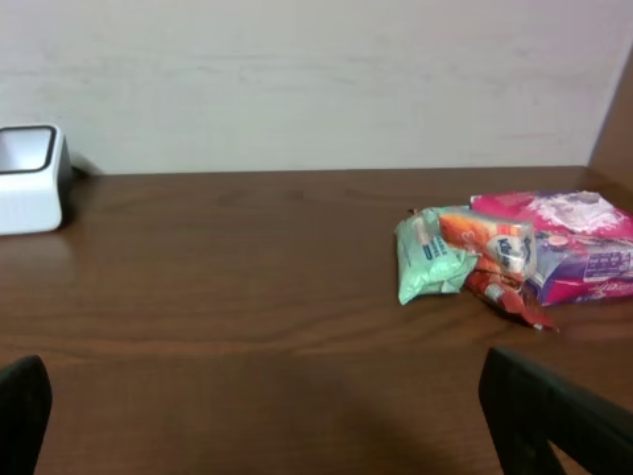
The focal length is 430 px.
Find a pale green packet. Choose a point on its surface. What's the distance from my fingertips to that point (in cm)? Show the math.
Where the fingertips would meet: at (256, 393), depth ≈ 9.5 cm
Pale green packet: at (435, 264), depth ≈ 37.0 cm
Ahead = object depth − fingertip depth = 37.0 − 9.5 = 27.5 cm
Right of the fingertips ≈ 15.5 cm
Down from the fingertips ≈ -1.0 cm
Distance = √(ahead² + right² + down²) = √(27.5² + 15.5² + (-1.0)²) = 31.6 cm
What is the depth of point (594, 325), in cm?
35.2
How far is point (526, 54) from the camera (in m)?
0.559
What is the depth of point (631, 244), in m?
0.356
